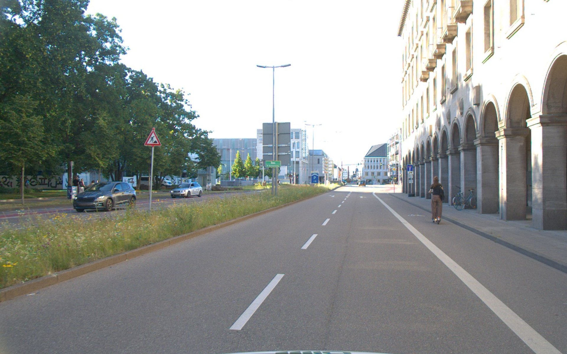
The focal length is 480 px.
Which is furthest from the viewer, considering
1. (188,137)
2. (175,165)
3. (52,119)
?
(188,137)

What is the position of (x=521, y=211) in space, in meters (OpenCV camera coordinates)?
(8.73, 1.33, 17.85)

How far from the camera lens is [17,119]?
101ft

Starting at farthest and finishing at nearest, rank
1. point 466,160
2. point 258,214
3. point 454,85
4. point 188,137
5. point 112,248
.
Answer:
point 188,137, point 454,85, point 466,160, point 258,214, point 112,248

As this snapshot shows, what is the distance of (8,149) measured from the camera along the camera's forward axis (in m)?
30.3

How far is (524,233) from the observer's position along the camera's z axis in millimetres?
13278

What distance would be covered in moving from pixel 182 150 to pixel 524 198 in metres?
46.0

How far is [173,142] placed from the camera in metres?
61.5

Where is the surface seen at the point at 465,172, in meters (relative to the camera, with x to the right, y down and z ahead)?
(9.38, -0.11, 25.14)

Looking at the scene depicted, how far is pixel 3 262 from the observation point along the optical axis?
6.25 meters

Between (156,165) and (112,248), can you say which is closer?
(112,248)

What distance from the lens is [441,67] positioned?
104ft

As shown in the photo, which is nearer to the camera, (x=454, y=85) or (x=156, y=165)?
(x=454, y=85)

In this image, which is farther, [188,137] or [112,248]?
[188,137]

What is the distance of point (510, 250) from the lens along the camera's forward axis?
36.4 feet

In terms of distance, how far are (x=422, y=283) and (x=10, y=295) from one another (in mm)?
5627

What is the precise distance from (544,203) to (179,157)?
4908cm

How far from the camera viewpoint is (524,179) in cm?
1784

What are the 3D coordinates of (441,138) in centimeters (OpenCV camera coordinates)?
(1032, -230, 3203)

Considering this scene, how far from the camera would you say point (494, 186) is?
2146 cm

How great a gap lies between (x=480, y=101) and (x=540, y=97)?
7.45 metres

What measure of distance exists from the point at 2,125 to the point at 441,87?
28489mm

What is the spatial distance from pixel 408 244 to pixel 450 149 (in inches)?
725
